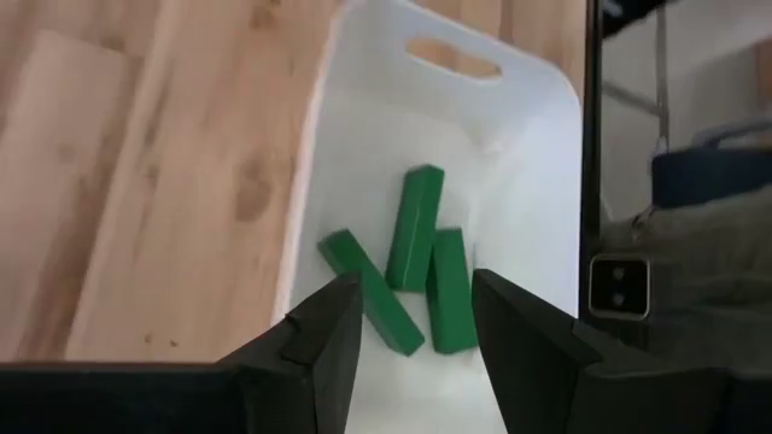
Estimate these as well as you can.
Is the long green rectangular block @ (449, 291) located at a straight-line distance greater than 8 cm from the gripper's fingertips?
yes

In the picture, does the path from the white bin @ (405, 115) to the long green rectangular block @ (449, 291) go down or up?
down

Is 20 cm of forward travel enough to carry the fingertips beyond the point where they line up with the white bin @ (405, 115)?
yes

